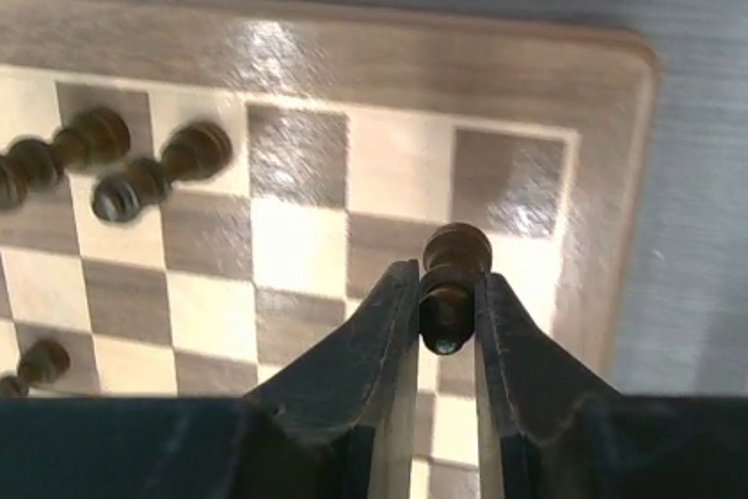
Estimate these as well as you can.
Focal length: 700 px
- If the photo were rotated 180 degrees, which side would the dark pawn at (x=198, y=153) end up on, left or right?
- right
- If this photo were flipped horizontally, which side would the dark pawn be on, left or right?
- right
